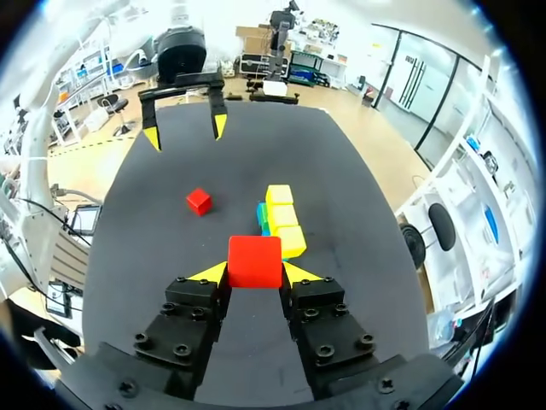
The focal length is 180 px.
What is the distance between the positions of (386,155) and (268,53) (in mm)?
2120

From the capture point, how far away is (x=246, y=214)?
1.049 ft

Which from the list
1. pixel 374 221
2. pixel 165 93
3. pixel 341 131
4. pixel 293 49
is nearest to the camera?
pixel 165 93

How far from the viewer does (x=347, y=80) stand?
11.426ft

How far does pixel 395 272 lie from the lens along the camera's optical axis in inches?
10.71

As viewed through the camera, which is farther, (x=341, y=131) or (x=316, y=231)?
(x=341, y=131)

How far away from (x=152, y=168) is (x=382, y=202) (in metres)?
0.56

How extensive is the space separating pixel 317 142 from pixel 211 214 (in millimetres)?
368

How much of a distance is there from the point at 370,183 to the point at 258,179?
0.30 meters

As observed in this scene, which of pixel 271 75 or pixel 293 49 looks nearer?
pixel 271 75

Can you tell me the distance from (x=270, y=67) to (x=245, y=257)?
8.344ft

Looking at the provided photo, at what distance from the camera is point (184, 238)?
0.905ft

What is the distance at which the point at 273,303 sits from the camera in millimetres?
232

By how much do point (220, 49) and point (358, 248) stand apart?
3.98m

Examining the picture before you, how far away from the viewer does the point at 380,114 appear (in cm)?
308.5

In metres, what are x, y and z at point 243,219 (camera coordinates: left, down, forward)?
(0.031, 0.035, 0.314)

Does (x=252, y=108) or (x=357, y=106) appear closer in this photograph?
(x=252, y=108)

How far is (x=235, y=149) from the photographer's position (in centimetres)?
42.6

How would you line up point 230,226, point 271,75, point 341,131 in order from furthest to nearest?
1. point 271,75
2. point 341,131
3. point 230,226

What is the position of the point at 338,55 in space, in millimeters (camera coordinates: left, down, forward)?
(-1812, -3408, 2954)

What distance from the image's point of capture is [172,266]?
24.3 cm

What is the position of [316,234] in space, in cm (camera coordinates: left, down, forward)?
(-10.0, 6.4, 31.2)

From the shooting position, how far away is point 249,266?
0.299ft
